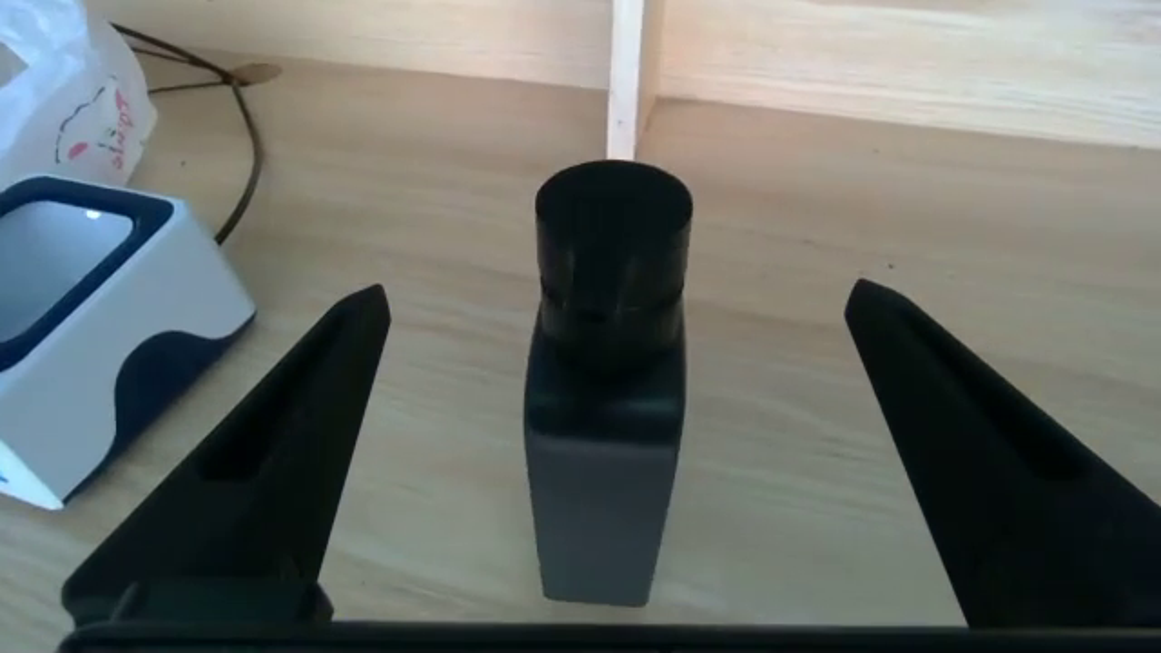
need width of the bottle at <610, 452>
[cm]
I'd put it at 3.3 centimetres.
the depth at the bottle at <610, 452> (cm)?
12.2 centimetres from the camera.
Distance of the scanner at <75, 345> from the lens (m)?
Estimated at 0.208 metres.
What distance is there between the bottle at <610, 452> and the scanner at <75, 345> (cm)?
Roughly 20.3 centimetres in a straight line.
